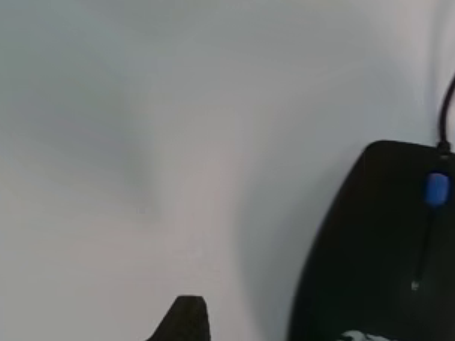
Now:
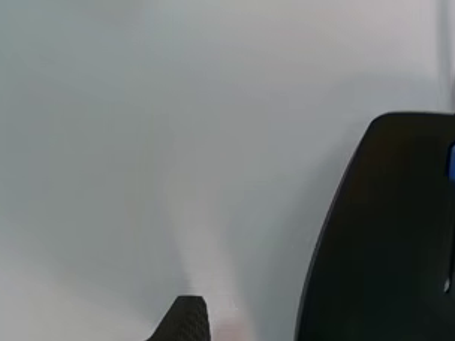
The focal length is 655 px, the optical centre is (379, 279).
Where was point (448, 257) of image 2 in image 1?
[418, 263]
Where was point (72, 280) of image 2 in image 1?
[99, 255]
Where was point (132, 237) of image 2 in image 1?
[153, 224]
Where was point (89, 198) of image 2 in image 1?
[118, 187]
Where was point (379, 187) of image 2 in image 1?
[367, 202]
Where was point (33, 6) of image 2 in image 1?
[80, 18]
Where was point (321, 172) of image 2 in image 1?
[317, 185]
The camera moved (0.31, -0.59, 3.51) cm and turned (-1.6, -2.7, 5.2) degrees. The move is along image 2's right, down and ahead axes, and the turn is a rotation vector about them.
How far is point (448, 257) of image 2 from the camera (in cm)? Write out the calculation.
Same point in image 1: (418, 263)
Lens distortion: small
Corrected for the turn = (418, 263) rotated by (1.6, 2.7, -5.2) degrees = (447, 240)
Parallax in y = 240 - 257 = -17 px
Pixels from centre = 240 - 279 = -39 px
Depth = (focal length · move down - pixels from centre · move ahead) / parallax = (655 · (-0.59) - (-39) · 3.51) / (-17) = (-386.45 - (-136.89)) / (-17) = -249.56 / (-17) = 14.7 cm
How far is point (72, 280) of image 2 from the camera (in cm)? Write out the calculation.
Same point in image 1: (99, 255)
Lens distortion: small
Corrected for the turn = (99, 255) rotated by (1.6, 2.7, -5.2) degrees = (133, 261)
Parallax in x = 133 - 72 = 61 px
Pixels from centre = 133 - 379 = -246 px
Depth = (focal length · move right - pixels from centre · move ahead) / parallax = (655 · 0.31 - (-246) · 3.51) / 61 = (203.05 - (-863.46)) / 61 = 1066.51 / 61 = 17.5 cm
